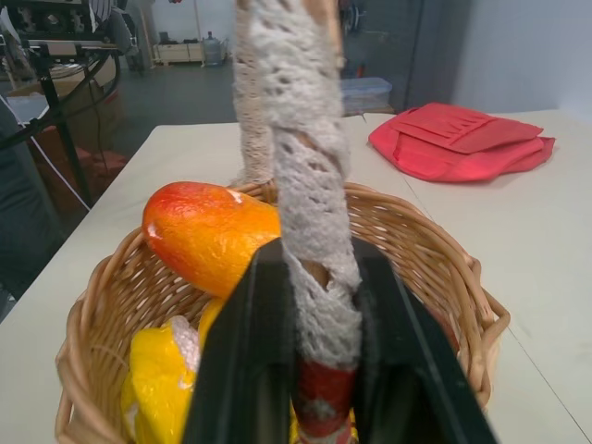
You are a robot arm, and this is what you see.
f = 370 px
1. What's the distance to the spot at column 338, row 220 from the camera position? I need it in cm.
Around 6.5 cm.
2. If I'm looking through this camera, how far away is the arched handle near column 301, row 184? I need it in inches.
2.5 in.
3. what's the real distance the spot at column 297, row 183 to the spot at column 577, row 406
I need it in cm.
Just about 26.5 cm.
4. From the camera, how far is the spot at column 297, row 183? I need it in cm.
Maybe 6.3 cm.
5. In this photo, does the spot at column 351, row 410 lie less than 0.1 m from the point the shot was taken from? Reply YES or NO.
YES
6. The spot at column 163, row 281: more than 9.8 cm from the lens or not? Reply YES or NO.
YES
